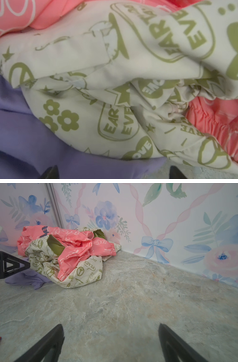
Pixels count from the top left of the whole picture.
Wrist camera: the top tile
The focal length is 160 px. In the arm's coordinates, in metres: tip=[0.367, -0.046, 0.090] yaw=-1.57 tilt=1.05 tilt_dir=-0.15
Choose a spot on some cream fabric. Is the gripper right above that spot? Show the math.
Cream fabric: at (134, 75)
Going straight down, the gripper lands at: (102, 177)
Offset right in the picture: about 0.003 m
Offset up in the picture: about 0.042 m
Picture right, in the arm's axes = (cos(yaw), sin(yaw)) = (cos(-1.57), sin(-1.57)) = (0.001, -1.000)
Picture up, in the arm's axes = (-sin(yaw), cos(yaw)) = (1.000, 0.001)
Move = offset right * picture right + offset up * picture up = 0.003 * (0.001, -1.000) + 0.042 * (1.000, 0.001) = (0.042, -0.003) m
Target = tip + move = (0.367, -0.046) + (0.042, -0.003) = (0.409, -0.049) m
Distance to move = sqrt(0.042^2 + (-0.003)^2) = 0.042 m
Lined up (within 0.02 m)? 0.042 >= 0.02, so no
